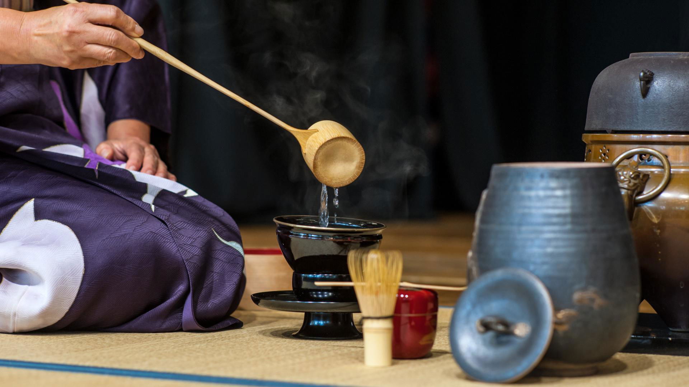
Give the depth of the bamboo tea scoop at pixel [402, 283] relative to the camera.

122.8 centimetres

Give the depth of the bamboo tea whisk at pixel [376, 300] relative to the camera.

115.3 centimetres

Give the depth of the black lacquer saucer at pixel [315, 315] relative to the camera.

136.4 centimetres

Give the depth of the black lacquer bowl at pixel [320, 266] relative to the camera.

133.9 centimetres

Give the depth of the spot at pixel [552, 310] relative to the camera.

107.4 centimetres

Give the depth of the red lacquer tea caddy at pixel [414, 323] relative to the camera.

121.5 centimetres

